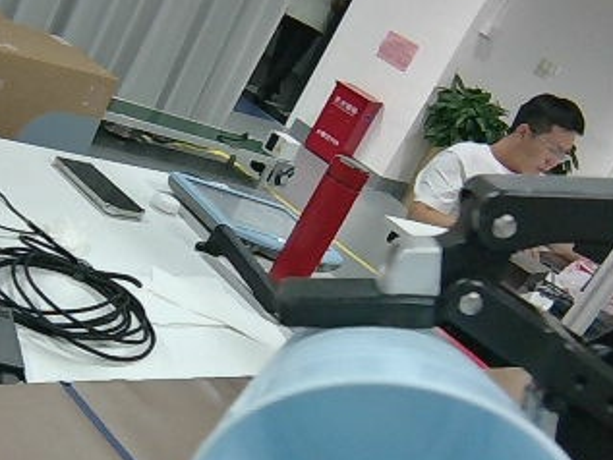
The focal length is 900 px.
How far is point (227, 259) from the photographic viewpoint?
1.402 metres

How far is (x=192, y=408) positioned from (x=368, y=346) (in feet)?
1.998

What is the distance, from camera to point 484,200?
22.2cm

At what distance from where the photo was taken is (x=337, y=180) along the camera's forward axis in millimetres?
1384

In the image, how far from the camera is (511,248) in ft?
0.738

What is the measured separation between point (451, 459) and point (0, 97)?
304.7 centimetres

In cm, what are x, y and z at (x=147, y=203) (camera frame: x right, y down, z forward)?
(-26.1, -4.4, 146.8)

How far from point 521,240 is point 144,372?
0.786 m

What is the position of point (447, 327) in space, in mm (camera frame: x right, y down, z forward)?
(35, 24, 227)

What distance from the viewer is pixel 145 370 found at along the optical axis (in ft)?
3.167

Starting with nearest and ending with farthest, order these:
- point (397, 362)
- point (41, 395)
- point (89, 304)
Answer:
point (397, 362) → point (41, 395) → point (89, 304)

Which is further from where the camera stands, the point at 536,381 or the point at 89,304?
the point at 89,304

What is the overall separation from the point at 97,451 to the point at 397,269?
48.9cm

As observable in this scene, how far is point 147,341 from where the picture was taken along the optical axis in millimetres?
1022

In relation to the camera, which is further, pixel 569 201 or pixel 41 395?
pixel 41 395

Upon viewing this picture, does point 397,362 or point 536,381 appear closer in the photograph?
point 397,362

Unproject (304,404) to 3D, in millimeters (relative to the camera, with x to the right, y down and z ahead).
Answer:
(0, 46, 233)

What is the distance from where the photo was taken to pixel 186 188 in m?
1.534

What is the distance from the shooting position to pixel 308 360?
0.198 meters

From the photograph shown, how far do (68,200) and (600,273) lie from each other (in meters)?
0.784

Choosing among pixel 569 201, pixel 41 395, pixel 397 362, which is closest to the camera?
pixel 397 362

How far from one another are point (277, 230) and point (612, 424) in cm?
134.6

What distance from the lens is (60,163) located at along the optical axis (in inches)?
54.85
